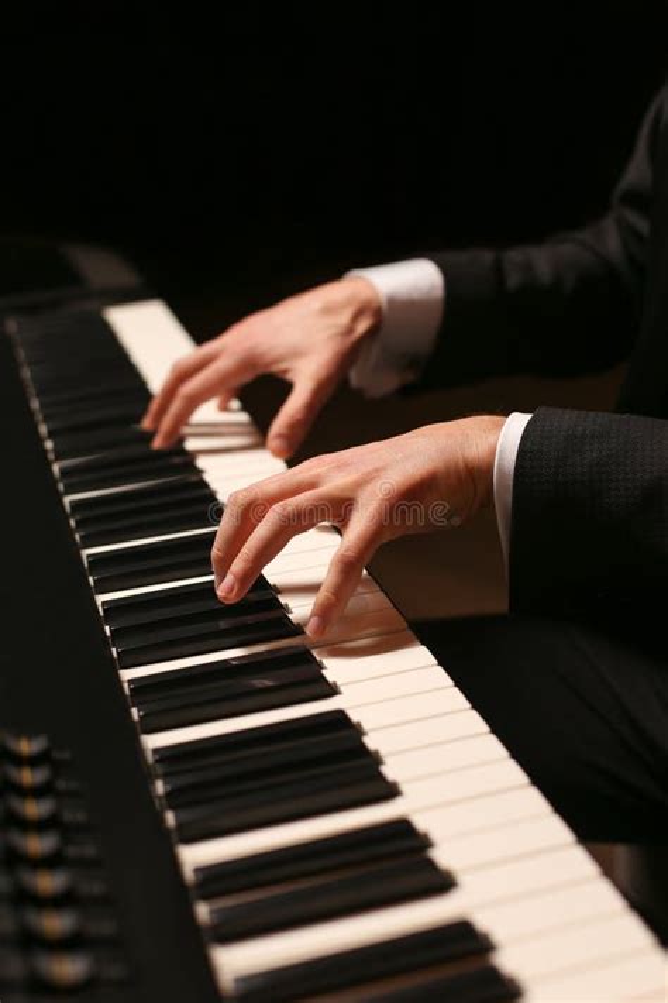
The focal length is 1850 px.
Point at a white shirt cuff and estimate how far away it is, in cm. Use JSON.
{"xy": [508, 474], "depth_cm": 77.9}
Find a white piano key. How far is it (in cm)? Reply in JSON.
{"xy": [434, 914], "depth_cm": 62.5}
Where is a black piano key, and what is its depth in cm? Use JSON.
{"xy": [330, 899], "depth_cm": 62.9}
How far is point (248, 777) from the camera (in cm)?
67.9
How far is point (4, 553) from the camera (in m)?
0.812
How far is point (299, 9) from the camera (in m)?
1.163
